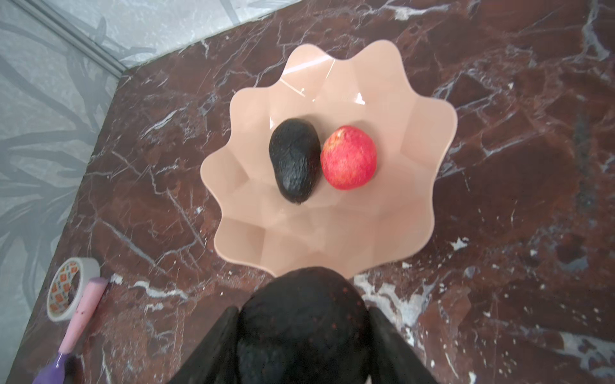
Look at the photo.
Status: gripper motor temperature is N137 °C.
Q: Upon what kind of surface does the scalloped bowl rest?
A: The scalloped bowl rests on a dark reddish-brown, marble-patterned surface with pale veins.
Q: Is the spot at [68, 124] farther from the camera than the spot at [285, 27], or is it the other way around?
A: spot at [68, 124]
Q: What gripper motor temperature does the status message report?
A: N137 °C
Q: The pink bowl at [429, 139] closer than 100 mm to the lens?
A: no
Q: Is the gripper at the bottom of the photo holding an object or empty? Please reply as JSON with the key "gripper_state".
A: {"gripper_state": "holding an object"}
Q: What depth does the camera see the spot at [522, 66] at, in mm? No need to be exact. Digits only.
A: 225
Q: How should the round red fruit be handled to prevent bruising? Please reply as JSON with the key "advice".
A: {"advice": "Grasp it gently around its sides with even pressure, and set it down without dropping it."}
Q: What's farther from the viewpoint: the red apple at [349, 157] or the avocado at [300, 335]?
A: red apple
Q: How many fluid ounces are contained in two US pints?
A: Two US pints contain 32 US fluid ounces.
